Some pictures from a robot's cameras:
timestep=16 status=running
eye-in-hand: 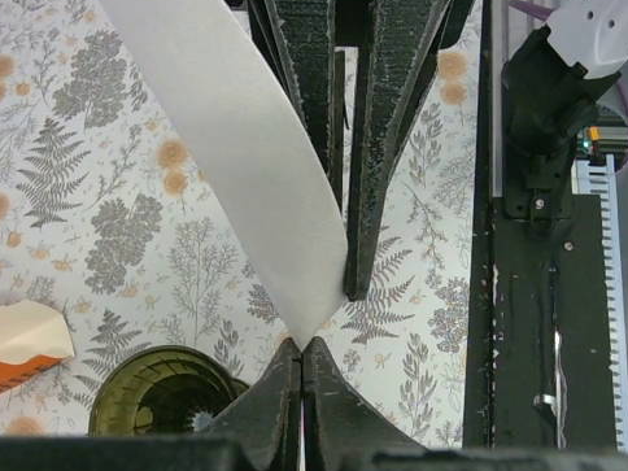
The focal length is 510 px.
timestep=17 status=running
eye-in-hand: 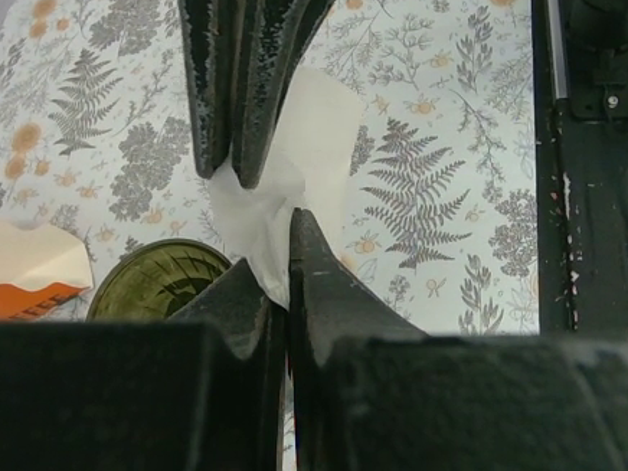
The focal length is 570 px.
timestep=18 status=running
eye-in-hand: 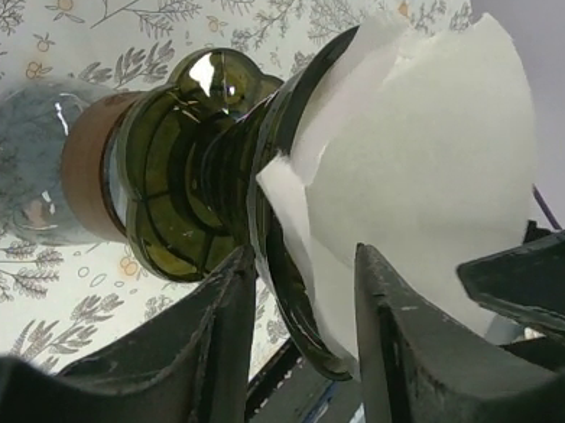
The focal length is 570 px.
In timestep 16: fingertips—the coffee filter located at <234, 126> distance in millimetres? Roughly 70 mm
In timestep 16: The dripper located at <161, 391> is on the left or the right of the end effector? Left
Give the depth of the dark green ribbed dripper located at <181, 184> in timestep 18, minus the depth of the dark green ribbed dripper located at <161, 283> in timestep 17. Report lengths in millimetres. -156 mm
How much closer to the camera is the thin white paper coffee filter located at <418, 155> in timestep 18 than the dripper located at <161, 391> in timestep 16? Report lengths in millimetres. 213 mm
